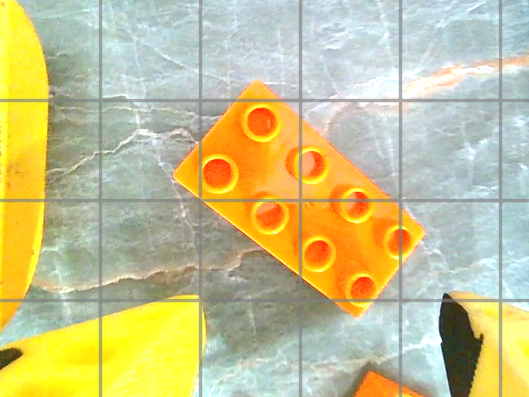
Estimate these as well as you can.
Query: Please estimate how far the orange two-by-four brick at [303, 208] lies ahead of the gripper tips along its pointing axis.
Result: Roughly 0.016 m
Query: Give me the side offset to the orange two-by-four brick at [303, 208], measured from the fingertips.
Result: Left 0.004 m
